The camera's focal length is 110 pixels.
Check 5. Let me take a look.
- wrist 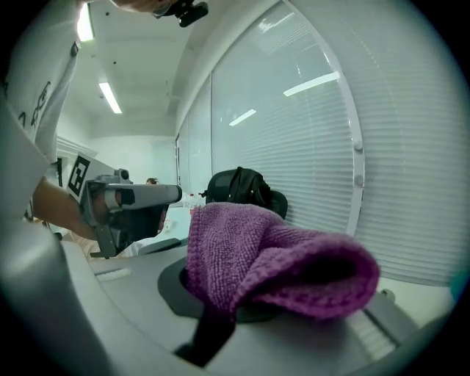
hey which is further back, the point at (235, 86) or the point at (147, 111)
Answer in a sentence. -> The point at (147, 111) is the farther one.
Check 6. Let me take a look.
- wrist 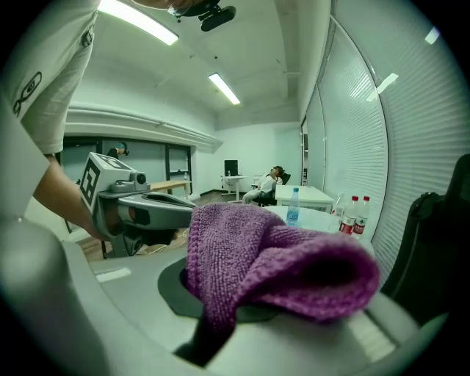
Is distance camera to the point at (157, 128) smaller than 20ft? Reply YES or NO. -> YES.
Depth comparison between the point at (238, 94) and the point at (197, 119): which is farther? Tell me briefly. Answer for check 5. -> Probably the point at (197, 119).
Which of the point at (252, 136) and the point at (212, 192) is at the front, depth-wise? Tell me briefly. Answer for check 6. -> The point at (252, 136), I think.
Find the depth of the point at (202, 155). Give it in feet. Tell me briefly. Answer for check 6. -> 13.0ft or so.
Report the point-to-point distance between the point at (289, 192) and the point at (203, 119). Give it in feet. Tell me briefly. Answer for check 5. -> Estimated: 4.4ft.
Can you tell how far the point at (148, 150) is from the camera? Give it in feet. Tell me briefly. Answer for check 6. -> Approximately 8.2ft.
